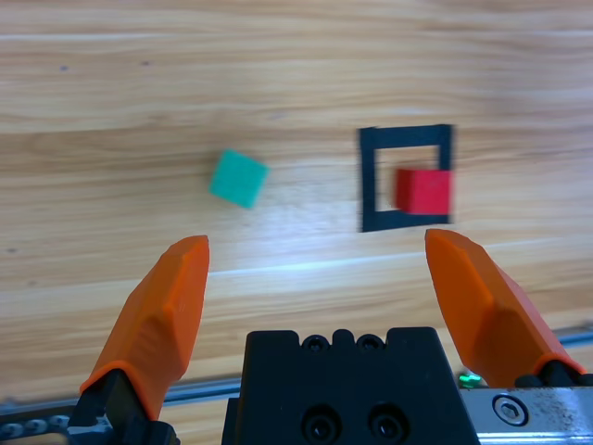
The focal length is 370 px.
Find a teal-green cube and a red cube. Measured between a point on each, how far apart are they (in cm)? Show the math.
Teal-green cube: at (239, 176), depth ~ 30.4 cm
Red cube: at (422, 190), depth ~ 33.1 cm
Difference in the image plane ~ 16.3 cm
Depth difference = 33.1 - 30.4 = 2.7 cm
Straight-line distance = sqrt(difference in the image plane**2 + depth difference**2) = sqrt(16.3**2 + 2.7**2) = 16.5 cm
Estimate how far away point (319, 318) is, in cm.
38.2
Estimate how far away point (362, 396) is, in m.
0.064
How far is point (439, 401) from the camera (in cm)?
6.3
